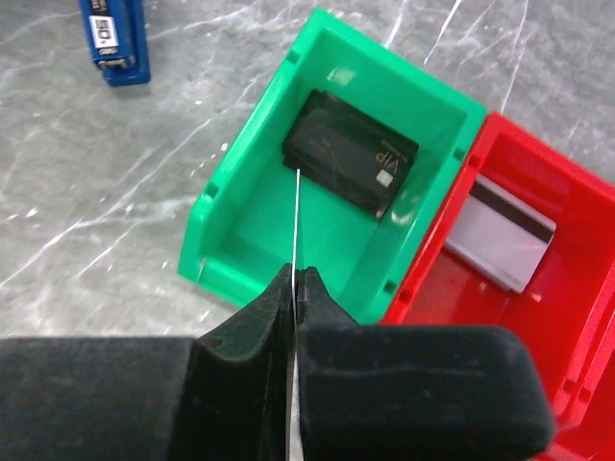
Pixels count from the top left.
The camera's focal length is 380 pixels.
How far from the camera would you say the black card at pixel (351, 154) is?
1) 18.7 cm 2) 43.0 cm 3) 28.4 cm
3) 28.4 cm

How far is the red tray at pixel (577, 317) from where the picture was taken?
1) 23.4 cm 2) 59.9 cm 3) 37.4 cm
1) 23.4 cm

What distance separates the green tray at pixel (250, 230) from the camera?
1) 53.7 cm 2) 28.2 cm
2) 28.2 cm

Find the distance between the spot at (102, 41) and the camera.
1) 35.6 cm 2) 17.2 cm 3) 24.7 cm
3) 24.7 cm

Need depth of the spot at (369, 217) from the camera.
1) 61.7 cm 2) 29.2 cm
2) 29.2 cm

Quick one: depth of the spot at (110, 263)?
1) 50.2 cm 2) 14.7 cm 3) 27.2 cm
3) 27.2 cm

